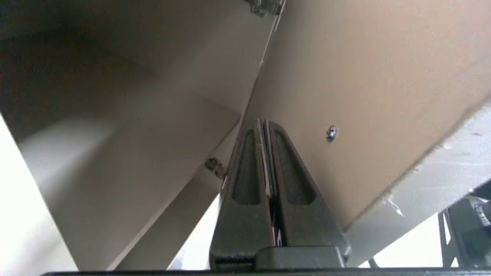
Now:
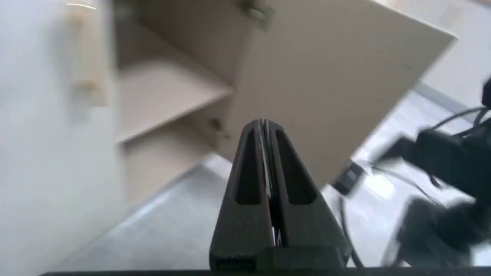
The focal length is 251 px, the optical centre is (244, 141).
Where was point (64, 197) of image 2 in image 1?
out of view
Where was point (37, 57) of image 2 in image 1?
out of view
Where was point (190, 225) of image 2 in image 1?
out of view
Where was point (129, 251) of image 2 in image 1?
out of view
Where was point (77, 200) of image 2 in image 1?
out of view
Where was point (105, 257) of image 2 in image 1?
out of view
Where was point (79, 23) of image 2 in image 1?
out of view
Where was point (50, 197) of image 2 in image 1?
out of view
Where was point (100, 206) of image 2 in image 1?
out of view
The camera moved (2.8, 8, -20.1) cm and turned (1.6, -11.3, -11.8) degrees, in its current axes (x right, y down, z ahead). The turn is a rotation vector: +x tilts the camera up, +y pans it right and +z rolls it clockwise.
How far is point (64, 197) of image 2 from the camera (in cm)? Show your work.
Same point in image 1: out of view, so can't triangulate
Depth by eye ≈ 40.9 cm
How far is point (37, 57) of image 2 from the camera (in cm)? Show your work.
Same point in image 1: out of view, so can't triangulate
Depth by eye ≈ 25.1 cm
